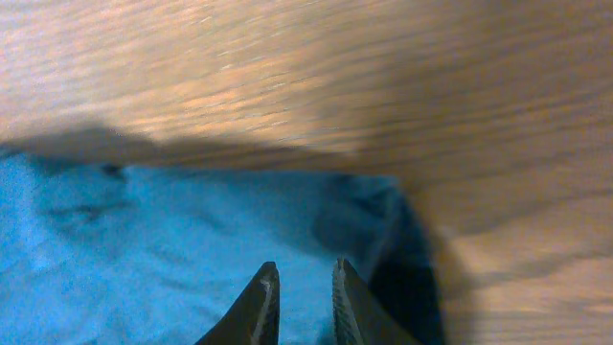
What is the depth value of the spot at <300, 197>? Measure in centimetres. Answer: It's roughly 16 cm from the lens.
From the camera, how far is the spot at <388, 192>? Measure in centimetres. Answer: Depth: 15 cm.
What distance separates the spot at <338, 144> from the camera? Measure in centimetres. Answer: Approximately 16 cm.
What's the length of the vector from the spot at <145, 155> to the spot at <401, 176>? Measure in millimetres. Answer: approx 145 mm
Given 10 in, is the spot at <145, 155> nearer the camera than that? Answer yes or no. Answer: yes
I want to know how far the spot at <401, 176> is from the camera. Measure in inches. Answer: The depth is 6 in.
